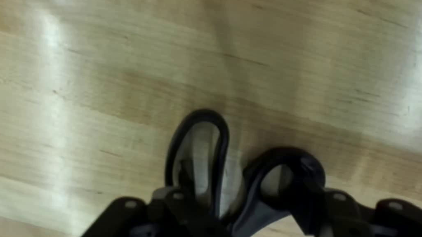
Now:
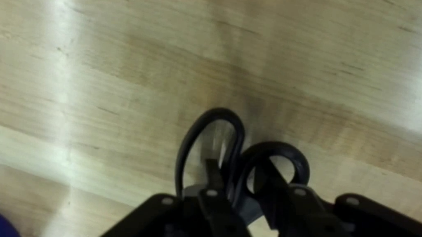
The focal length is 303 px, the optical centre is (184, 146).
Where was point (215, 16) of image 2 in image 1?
[220, 50]
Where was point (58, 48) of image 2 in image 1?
[54, 91]
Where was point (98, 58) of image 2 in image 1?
[97, 99]
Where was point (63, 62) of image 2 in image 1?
[60, 105]
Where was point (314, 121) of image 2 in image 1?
[330, 152]
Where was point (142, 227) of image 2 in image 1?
on the gripper
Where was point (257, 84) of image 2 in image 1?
[268, 116]
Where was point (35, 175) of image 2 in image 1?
[34, 225]
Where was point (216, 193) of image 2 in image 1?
on the gripper
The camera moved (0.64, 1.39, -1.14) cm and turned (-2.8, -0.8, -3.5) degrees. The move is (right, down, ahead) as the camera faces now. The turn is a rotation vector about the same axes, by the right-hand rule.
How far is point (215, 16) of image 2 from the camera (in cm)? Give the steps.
In image 1: (220, 50)
Lens distortion: small
Corrected for the turn = (220, 50) rotated by (2.8, 0.8, 3.5) degrees = (231, 36)
Disparity in y = 36 - 16 = 20 px
Pixels from centre = 36 - 146 = -110 px
Depth = (focal length · move down - pixels from centre · move ahead) / disparity = (303 · 1.39 - (-110) · (-1.14)) / 20 = (421.17 - 125.4) / 20 = 295.77 / 20 = 14.8 cm
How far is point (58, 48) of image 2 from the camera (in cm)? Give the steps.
In image 1: (54, 91)
Lens distortion: small
Corrected for the turn = (54, 91) rotated by (2.8, 0.8, 3.5) degrees = (62, 68)
Disparity in y = 68 - 48 = 20 px
Pixels from centre = 68 - 146 = -78 px
Depth = (focal length · move down - pixels from centre · move ahead) / disparity = (303 · 1.39 - (-78) · (-1.14)) / 20 = (421.17 - 88.92) / 20 = 332.25 / 20 = 16.6 cm
